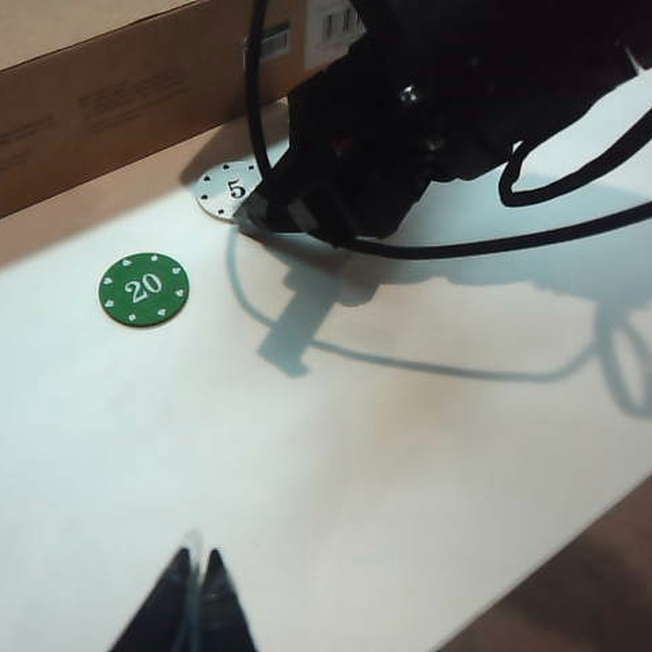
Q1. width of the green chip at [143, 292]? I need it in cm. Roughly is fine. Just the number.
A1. 4

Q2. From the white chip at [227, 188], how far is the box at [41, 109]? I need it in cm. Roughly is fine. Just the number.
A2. 9

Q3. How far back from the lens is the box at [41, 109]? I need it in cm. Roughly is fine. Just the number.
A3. 26

